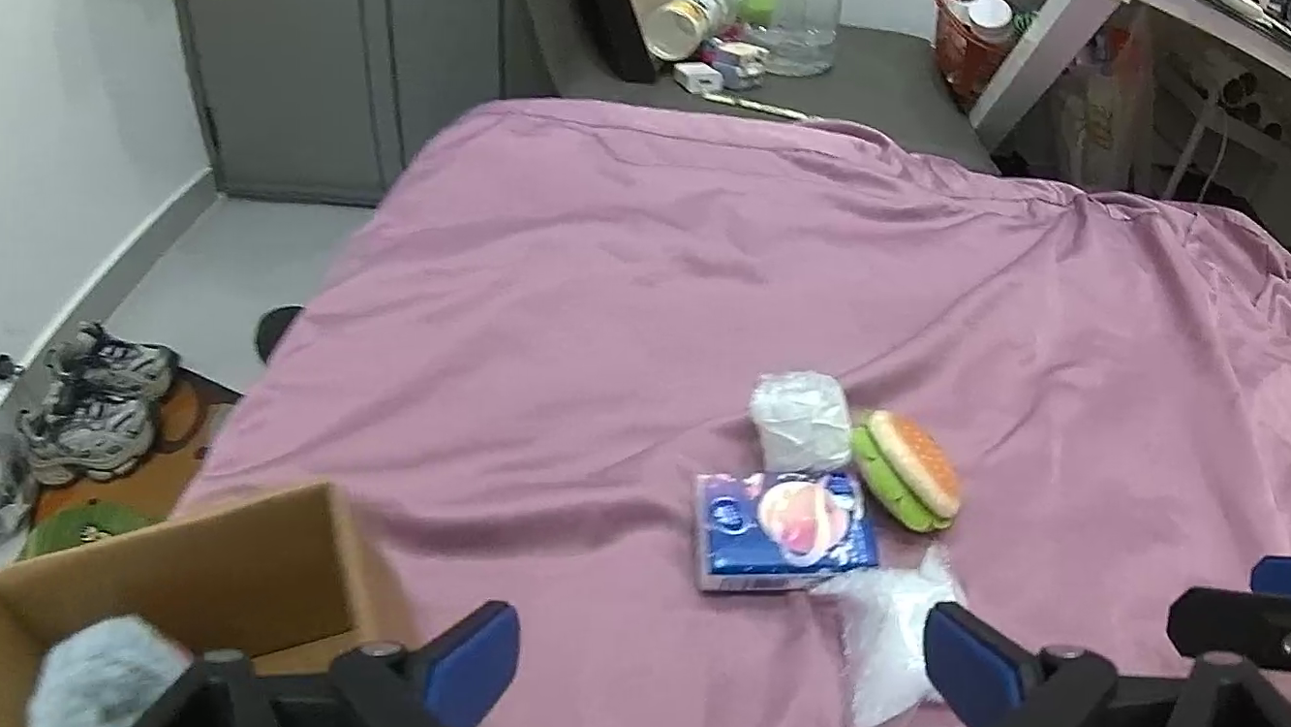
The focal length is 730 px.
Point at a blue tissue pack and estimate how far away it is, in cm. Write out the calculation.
Position in the image: (771, 530)
Endpoints: (697, 533), (872, 530)
Size in the image = √((872 - 697)² + (533 - 530)²) = 175 px
Physical size ≈ 7.5 cm
Distance from the camera = focal length × physical size / size in the image = 730 × 7.5 / 175 = 31.3 cm
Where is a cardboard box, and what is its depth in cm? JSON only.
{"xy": [276, 579], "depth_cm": 21.8}
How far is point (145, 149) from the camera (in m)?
0.977
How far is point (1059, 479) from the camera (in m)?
0.355
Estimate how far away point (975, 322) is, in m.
0.422
